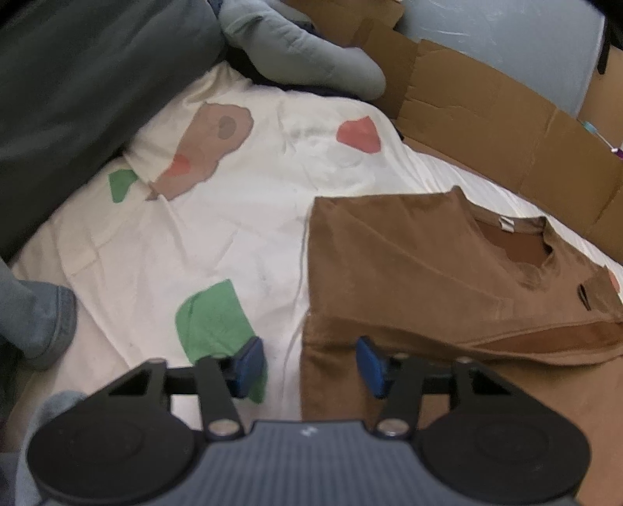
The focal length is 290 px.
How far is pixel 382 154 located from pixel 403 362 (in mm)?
296

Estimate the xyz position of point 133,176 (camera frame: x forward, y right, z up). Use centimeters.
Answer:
(25.0, -18.3, 10.5)

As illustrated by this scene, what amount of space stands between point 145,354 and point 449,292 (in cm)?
22.4

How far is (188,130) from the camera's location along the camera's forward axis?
271 millimetres

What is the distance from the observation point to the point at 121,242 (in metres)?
0.20

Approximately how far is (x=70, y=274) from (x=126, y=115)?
186mm

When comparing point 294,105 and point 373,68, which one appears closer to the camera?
point 294,105

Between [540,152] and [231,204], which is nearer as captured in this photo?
[231,204]

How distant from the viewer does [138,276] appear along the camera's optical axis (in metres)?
0.18

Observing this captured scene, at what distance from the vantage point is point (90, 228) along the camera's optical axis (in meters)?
0.20

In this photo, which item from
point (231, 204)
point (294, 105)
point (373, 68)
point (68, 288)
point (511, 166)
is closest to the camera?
point (68, 288)

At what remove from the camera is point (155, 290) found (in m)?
0.18

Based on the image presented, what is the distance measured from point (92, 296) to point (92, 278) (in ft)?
0.06

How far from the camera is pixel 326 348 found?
0.17 m

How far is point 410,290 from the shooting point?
20.7 centimetres

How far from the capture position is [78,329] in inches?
5.95

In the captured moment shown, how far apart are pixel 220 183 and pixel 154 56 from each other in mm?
185

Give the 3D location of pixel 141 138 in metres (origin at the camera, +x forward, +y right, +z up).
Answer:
(0.263, -0.190, 0.158)

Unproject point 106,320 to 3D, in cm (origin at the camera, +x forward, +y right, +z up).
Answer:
(15.6, -13.3, -2.9)

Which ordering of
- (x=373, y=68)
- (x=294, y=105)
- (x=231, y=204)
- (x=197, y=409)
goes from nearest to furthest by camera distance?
(x=197, y=409) < (x=231, y=204) < (x=294, y=105) < (x=373, y=68)

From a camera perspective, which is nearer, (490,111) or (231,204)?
(231,204)

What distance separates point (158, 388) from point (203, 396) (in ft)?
0.05

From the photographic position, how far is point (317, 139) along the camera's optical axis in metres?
0.29
